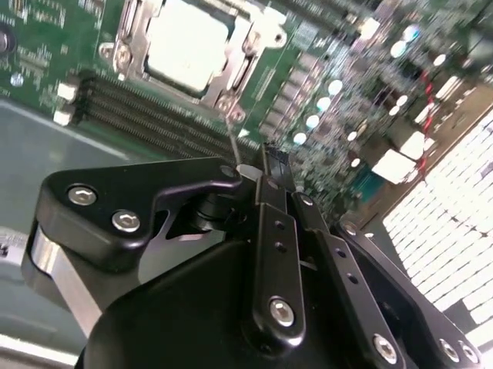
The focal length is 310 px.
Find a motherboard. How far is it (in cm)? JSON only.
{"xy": [170, 78], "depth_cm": 19.4}
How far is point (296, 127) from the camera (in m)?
0.214
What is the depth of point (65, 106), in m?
0.197
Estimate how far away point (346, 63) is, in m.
0.190
